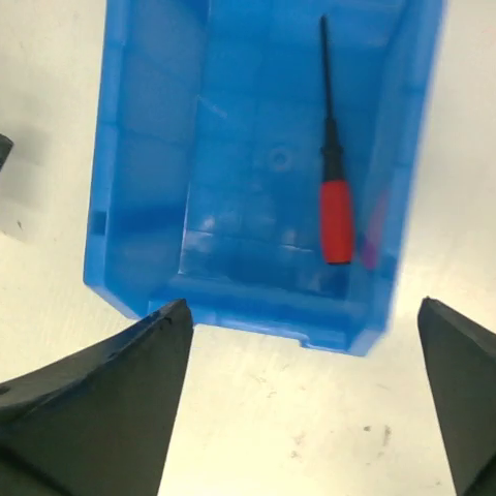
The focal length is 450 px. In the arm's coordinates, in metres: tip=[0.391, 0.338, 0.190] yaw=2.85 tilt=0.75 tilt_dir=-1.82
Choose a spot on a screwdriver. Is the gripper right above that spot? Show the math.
Screwdriver: pixel (336, 206)
Spot straight below the gripper: (319, 245)
Error right in the image ~ 0.012 m
Error up in the image ~ 0.029 m
Image right, in the arm's axes = (cos(yaw), sin(yaw)) = (cos(2.85), sin(2.85)) = (-0.958, 0.287)
Image up, in the arm's axes = (-sin(yaw), cos(yaw)) = (-0.287, -0.958)
Move = error right * image right + error up * image up = 0.012 * (-0.958, 0.287) + 0.029 * (-0.287, -0.958) = (-0.020, -0.024) m
Target = tip + move = (0.391, 0.338) + (-0.020, -0.024) = (0.371, 0.314) m
Length of the move = sqrt((-0.020)**2 + (-0.024)**2) = 0.031 m
Lined up (within 0.02 m)? 0.031 >= 0.02, so no
